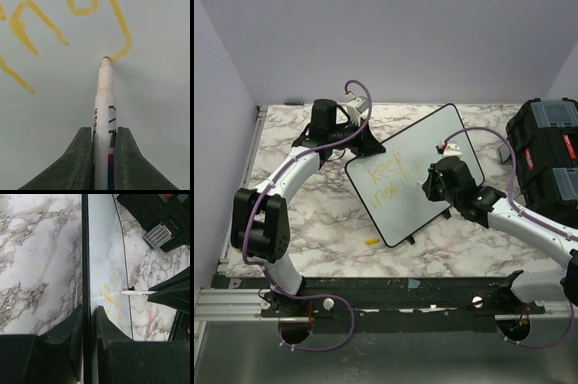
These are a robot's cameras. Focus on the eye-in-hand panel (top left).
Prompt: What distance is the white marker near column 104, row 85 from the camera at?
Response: The white marker near column 104, row 85 sits about 16.3 cm away.

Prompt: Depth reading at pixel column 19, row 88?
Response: Around 18.9 cm.

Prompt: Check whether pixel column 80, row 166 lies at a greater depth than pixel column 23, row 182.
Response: no

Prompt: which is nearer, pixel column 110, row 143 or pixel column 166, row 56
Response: Closer: pixel column 110, row 143

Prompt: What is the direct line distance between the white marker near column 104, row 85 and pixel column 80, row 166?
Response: Best guess: 6.6 cm.

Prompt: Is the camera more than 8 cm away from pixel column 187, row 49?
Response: yes

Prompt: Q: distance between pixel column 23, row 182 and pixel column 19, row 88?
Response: roughly 8.0 cm

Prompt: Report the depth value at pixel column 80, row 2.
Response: The depth is 16.0 cm.

